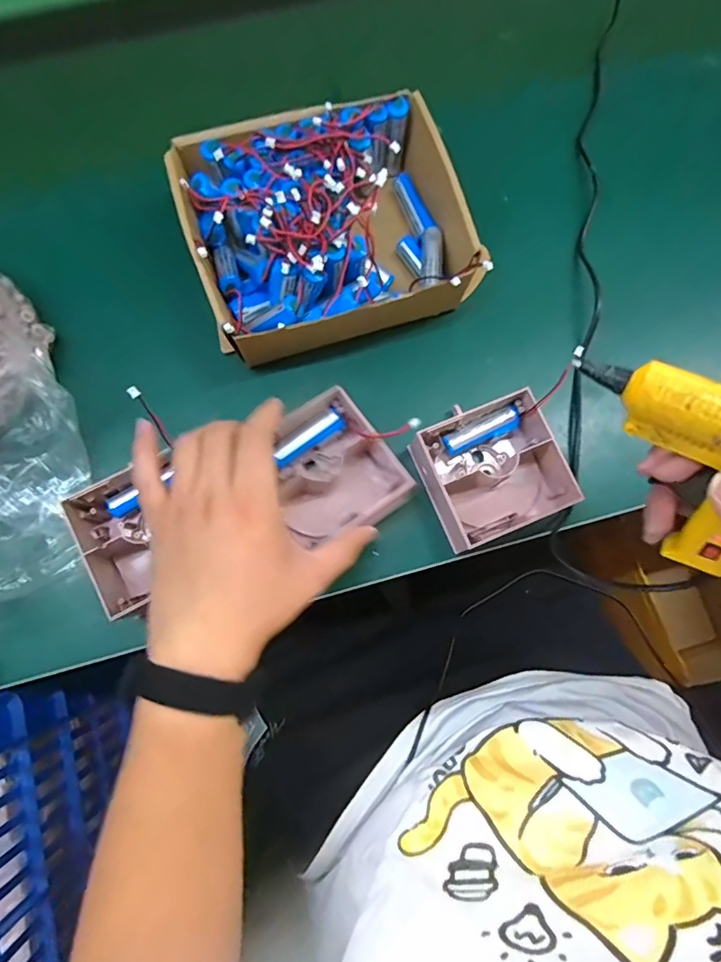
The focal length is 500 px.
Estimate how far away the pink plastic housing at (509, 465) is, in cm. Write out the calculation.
Edges: (427, 496), (555, 439)
Physical span ≈ 11.6 cm
Apparent span = √((555 − 427)² + (496 − 439)²) = 140 px
Depth = focal length × physical span ÷ apparent span = 500 × 11.6 ÷ 140 = 41.4 cm
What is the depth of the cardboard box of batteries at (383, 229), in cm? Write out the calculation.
Edges: (192, 260), (459, 182)
Physical span ≈ 24.0 cm
Apparent span = √((459 − 192)² + (260 − 182)²) = 278 px
Depth = focal length × physical span ÷ apparent span = 500 × 24.0 ÷ 278 = 43.2 cm
